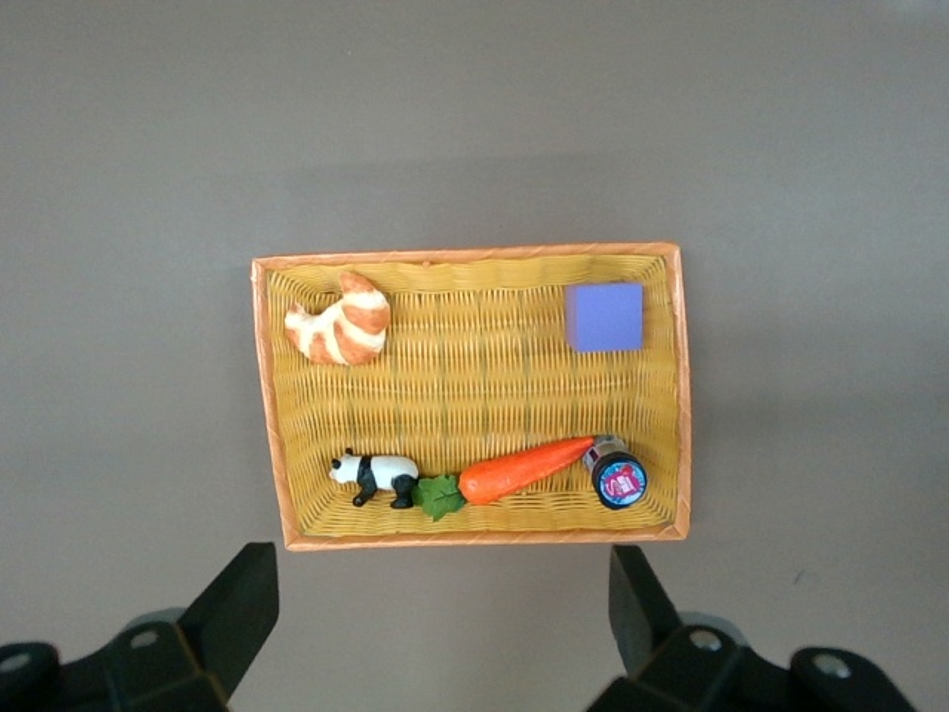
- On which side, left or right, of the fingers is the croissant at (x=344, y=334)? Return JSON.
- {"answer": "left"}
- Within 2 cm, is the end effector aimed at the basket at (x=476, y=378)? Return JSON.
- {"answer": true}
- Estimate how much forward motion is left before the fingertips come level with the basket at (x=476, y=378). I need it in centimeters. Round it. Return JSON.
- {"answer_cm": 44}
